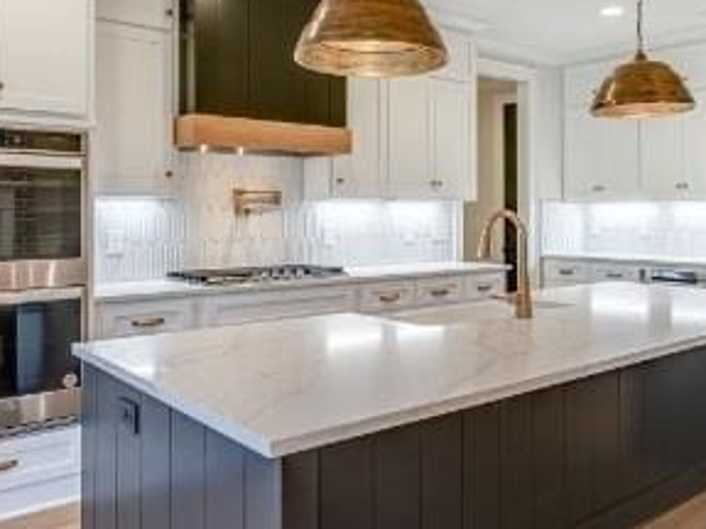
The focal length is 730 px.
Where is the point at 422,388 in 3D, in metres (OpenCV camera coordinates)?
(0.16, 0.27, 1.61)

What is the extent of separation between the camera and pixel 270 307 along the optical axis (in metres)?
3.95

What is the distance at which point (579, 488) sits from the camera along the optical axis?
2602mm

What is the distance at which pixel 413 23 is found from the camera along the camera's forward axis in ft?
6.33

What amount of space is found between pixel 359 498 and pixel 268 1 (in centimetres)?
283

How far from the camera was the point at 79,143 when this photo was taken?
3.34m

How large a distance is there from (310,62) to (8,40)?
1579 mm

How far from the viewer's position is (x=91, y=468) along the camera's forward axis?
2205mm

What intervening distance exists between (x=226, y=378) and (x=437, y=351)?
580 millimetres

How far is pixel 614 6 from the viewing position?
467 cm

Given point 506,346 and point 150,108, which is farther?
point 150,108

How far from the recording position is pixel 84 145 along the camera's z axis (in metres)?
3.35

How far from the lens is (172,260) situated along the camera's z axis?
13.9ft

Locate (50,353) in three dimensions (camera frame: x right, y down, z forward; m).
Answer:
(-1.26, 0.37, 3.35)

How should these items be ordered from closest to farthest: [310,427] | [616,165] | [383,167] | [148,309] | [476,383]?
[310,427] → [476,383] → [148,309] → [383,167] → [616,165]

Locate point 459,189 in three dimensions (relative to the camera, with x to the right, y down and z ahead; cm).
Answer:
(77, -54, 517)

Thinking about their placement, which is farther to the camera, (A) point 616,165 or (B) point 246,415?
(A) point 616,165

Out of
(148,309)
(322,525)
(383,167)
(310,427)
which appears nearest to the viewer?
(310,427)

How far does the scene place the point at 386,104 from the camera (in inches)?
186

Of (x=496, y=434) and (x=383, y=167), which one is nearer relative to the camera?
(x=496, y=434)

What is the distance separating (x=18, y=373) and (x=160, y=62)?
1.66 m

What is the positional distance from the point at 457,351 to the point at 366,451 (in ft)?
1.18

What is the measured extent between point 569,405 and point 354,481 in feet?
3.00
